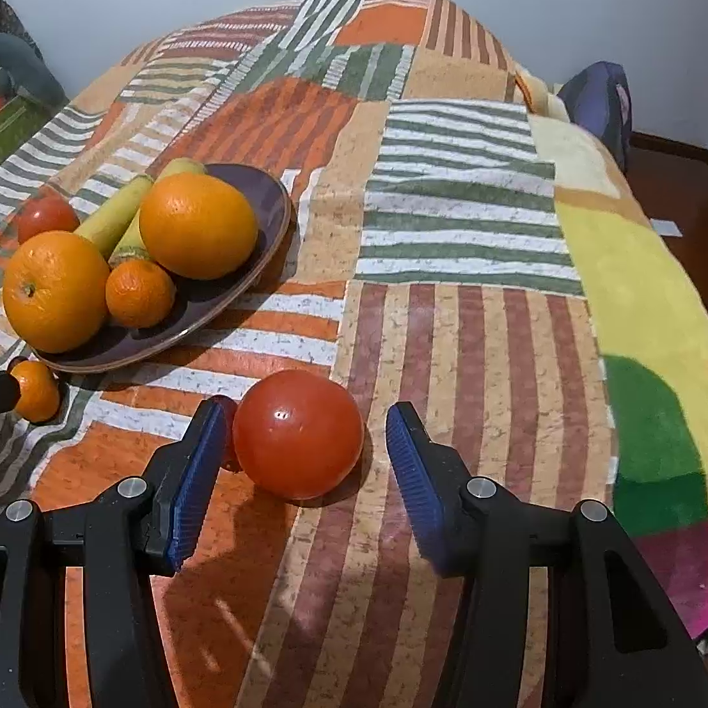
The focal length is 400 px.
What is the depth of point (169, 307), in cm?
19.2
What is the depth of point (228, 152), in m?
0.318
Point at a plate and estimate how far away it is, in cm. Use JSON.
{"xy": [270, 199], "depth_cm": 23.6}
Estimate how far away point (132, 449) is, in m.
0.160
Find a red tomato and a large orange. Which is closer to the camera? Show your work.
Red tomato: pixel (298, 428), depth ≈ 12.4 cm
Large orange: pixel (53, 283), depth ≈ 16.6 cm
Depths: 12.4 < 16.6
Answer: red tomato
